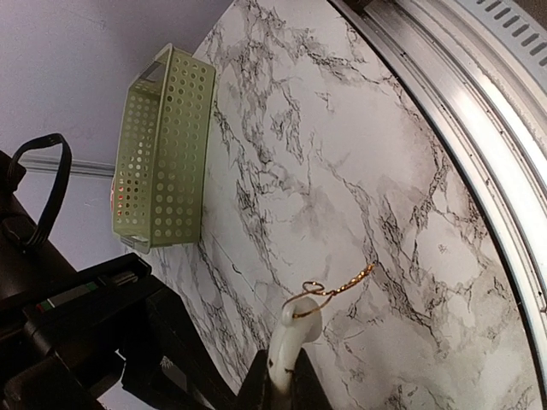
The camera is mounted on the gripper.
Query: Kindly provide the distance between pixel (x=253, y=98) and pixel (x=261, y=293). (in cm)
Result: My estimate is 23.1 centimetres.
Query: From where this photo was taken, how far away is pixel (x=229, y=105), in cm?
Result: Approximately 36.8 centimetres.
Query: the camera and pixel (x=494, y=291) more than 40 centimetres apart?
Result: no
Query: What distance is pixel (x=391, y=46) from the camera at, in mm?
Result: About 215 millimetres from the camera.
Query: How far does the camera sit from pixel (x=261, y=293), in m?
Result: 0.311 metres from the camera.
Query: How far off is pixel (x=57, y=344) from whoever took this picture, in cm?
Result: I'd say 6.3 centimetres.
